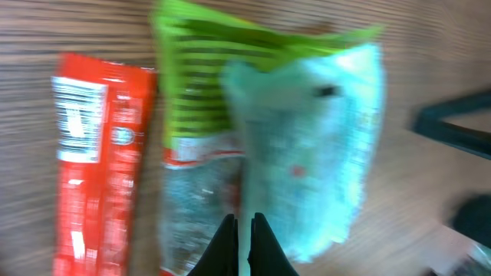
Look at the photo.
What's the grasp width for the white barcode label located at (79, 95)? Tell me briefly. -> Approximately 0.7 inches.
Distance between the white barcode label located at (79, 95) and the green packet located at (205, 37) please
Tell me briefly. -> Best guess: 2.2 inches.
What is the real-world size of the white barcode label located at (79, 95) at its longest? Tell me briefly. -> About 1.3 inches, I think.
